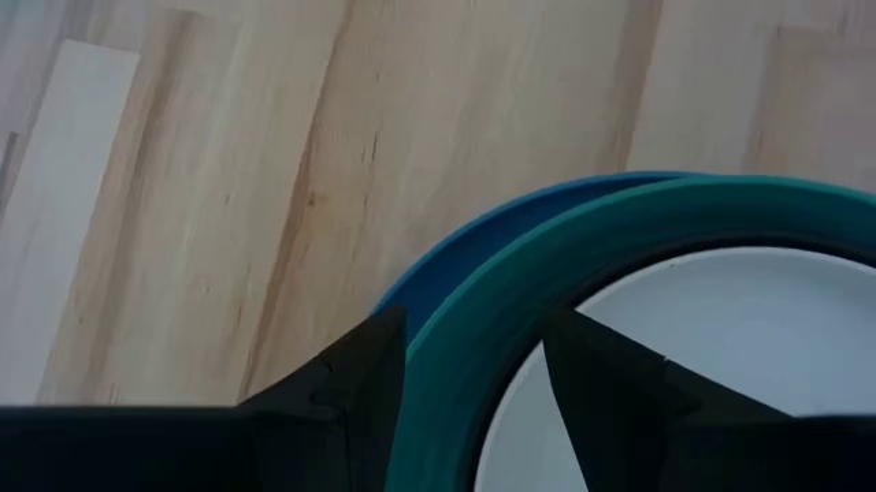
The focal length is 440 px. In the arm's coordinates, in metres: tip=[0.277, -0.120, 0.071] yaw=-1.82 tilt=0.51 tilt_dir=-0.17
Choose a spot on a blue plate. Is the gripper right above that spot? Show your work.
Blue plate: pixel (457, 254)
Where the gripper would land: (477, 325)
Offset right in the picture ≈ -0.007 m
Offset up in the picture ≈ 0.026 m
Picture right, in the arm's axes = (cos(yaw), sin(yaw)) = (cos(-1.82), sin(-1.82)) = (-0.247, -0.969)
Picture up, in the arm's axes = (-sin(yaw), cos(yaw)) = (0.969, -0.247)
Move = offset right · picture right + offset up · picture up = -0.007 · (-0.247, -0.969) + 0.026 · (0.969, -0.247) = (0.027, 0.000) m
Target = tip + move = (0.277, -0.120) + (0.027, 0.000) = (0.304, -0.120) m
Length of the move = √(0.027² + 0.000²) = 0.027 m
Lined up (within 0.02 m)? 0.027 ≥ 0.02, so no
